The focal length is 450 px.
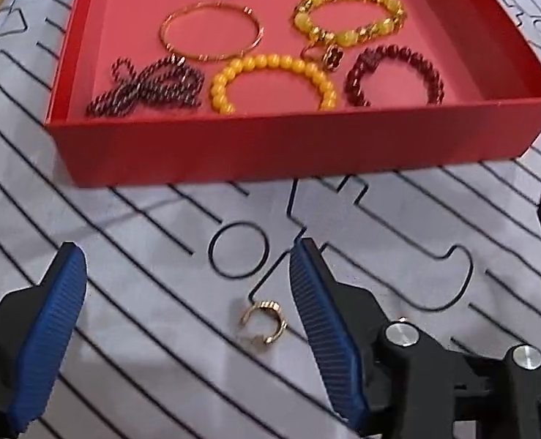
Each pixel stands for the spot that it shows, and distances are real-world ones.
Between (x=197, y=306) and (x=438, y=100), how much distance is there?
0.559 feet

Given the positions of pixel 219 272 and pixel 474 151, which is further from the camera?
pixel 474 151

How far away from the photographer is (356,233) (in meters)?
0.205

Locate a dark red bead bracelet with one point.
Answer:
(394,84)

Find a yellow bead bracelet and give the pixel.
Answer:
(273, 88)

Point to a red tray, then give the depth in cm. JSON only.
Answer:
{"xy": [302, 146], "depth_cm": 18.9}

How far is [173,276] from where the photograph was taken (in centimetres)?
18.5

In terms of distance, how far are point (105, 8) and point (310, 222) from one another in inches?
7.44

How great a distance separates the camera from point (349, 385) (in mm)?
80

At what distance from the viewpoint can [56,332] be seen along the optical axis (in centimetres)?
9.2

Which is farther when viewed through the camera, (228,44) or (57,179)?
(228,44)

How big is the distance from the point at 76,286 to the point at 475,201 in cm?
19.3

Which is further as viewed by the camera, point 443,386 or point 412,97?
point 412,97

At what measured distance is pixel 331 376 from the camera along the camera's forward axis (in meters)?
0.092

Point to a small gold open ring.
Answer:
[262,322]

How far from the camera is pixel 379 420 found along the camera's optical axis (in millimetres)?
75

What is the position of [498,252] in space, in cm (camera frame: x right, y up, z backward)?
(11.6, -2.1, -20.9)

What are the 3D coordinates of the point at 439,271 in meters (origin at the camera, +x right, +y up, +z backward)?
(0.079, -0.027, -0.201)

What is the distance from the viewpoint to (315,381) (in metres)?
0.174

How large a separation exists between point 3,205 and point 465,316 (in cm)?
22.0

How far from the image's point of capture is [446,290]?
19.7 centimetres
